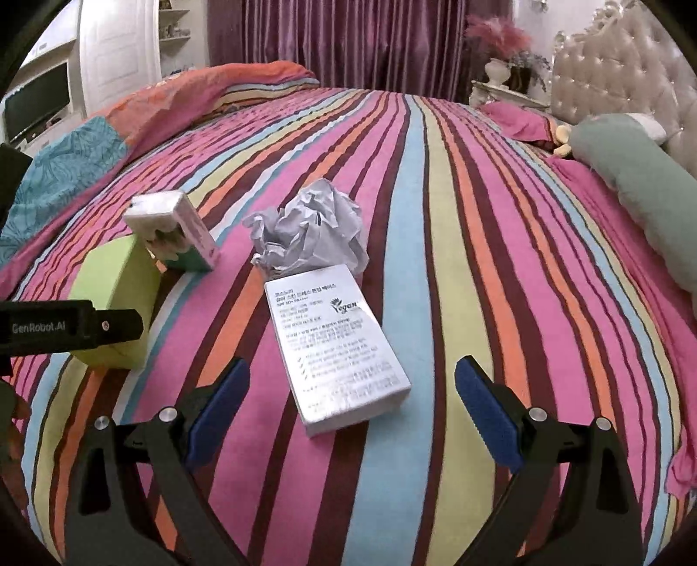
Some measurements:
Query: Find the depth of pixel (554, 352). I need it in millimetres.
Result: 145 millimetres
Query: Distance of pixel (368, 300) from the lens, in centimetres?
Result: 17.3 centimetres
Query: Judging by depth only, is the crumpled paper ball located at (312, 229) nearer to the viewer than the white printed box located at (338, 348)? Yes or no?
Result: no
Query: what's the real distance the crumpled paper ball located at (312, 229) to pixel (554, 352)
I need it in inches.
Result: 7.2 inches
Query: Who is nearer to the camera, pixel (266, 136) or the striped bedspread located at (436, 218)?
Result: the striped bedspread located at (436, 218)
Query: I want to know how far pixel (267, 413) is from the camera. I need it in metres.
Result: 0.120 metres
